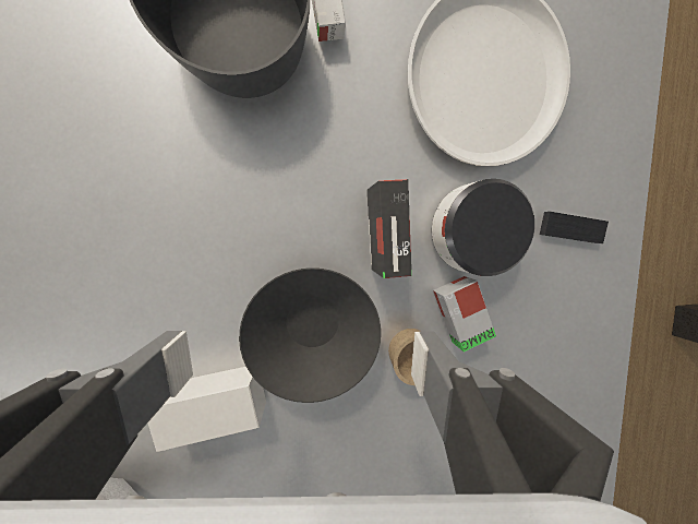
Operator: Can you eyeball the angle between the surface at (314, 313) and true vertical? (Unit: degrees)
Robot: 90
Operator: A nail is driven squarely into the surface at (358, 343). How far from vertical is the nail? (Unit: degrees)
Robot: 47
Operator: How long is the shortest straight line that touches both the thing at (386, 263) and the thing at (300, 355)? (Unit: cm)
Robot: 1.8
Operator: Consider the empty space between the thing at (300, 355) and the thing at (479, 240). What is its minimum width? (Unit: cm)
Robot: 8.0
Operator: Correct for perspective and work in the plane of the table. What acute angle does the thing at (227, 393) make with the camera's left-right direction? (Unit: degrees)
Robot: 9
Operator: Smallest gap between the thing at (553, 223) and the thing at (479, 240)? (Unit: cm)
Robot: 3.4
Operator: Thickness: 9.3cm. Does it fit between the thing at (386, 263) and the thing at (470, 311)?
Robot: Nope.
